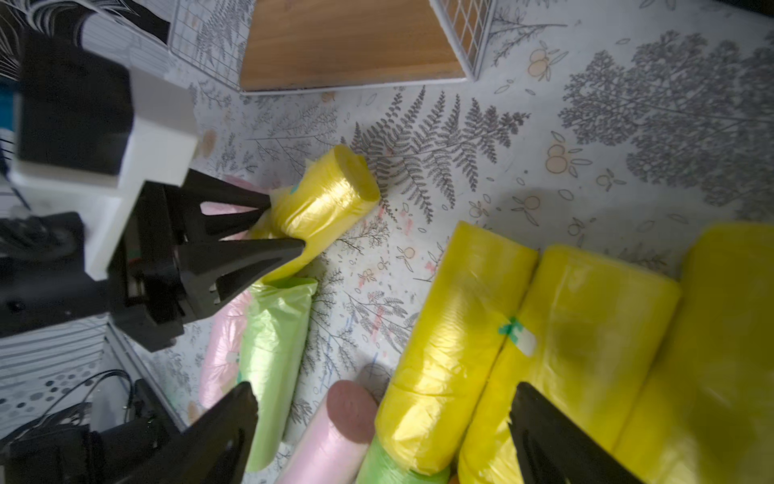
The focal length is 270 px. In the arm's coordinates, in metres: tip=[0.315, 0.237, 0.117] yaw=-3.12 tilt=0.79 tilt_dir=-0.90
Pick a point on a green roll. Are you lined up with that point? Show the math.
Green roll: at (278, 309)
Where the gripper would land, going straight down: (441, 358)
Gap right in the picture ≈ -0.137 m
Gap up in the picture ≈ 0.016 m
Picture right, in the arm's axes = (cos(yaw), sin(yaw)) = (cos(-3.12), sin(-3.12)) = (-1.000, -0.022)
Picture up, in the arm's axes = (-sin(yaw), cos(yaw)) = (0.022, -1.000)
Move = gap right × picture right + gap up × picture up = -0.137 × (-1.000, -0.022) + 0.016 × (0.022, -1.000) = (0.137, -0.013) m
New position = tip + move = (0.315, 0.237) + (0.137, -0.013) = (0.452, 0.224) m
Length of the move = √(0.137² + (-0.013)²) = 0.138 m
Lined up (within 0.02 m)? 0.138 ≥ 0.02, so no
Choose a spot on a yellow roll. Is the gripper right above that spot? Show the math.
Yellow roll: at (485, 271)
Where the gripper would land, going straight down: (441, 358)
Gap right in the picture ≈ 0.024 m
Gap up in the picture ≈ 0.043 m
Picture right, in the arm's axes = (cos(yaw), sin(yaw)) = (cos(-3.12), sin(-3.12)) = (-1.000, -0.022)
Picture up, in the arm's axes = (-sin(yaw), cos(yaw)) = (0.022, -1.000)
Move = gap right × picture right + gap up × picture up = 0.024 × (-1.000, -0.022) + 0.043 × (0.022, -1.000) = (-0.023, -0.044) m
New position = tip + move = (0.315, 0.237) + (-0.023, -0.044) = (0.292, 0.193) m
Length of the move = √((-0.023)² + (-0.044)²) = 0.050 m
Lined up (within 0.02 m)? 0.050 ≥ 0.02, so no
